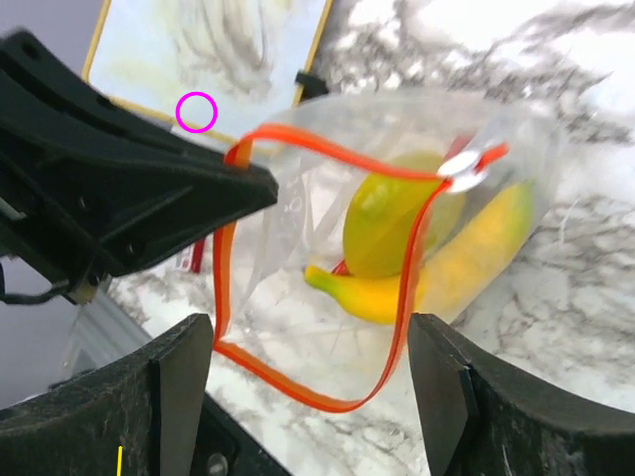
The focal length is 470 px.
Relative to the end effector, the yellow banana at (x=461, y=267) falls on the right.
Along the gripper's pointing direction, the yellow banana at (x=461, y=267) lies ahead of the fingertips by 9.0 centimetres.
